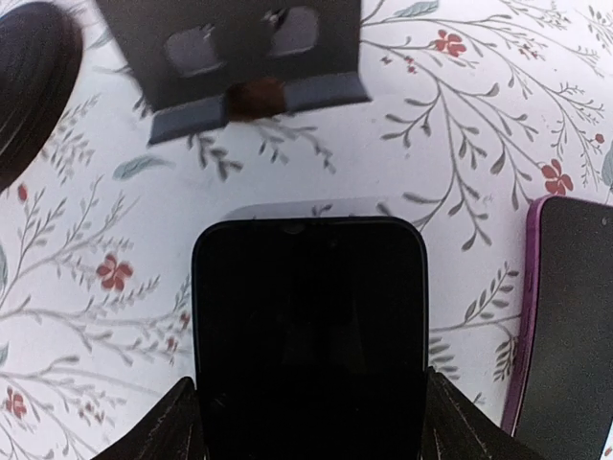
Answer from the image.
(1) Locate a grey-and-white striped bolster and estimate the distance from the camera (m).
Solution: I can't tell, because I don't see any grey-and-white striped bolster.
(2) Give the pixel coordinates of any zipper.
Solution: This photo doesn't show any zipper.
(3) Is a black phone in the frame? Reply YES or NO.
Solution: YES
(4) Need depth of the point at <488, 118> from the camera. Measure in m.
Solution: Somewhere near 0.113 meters.
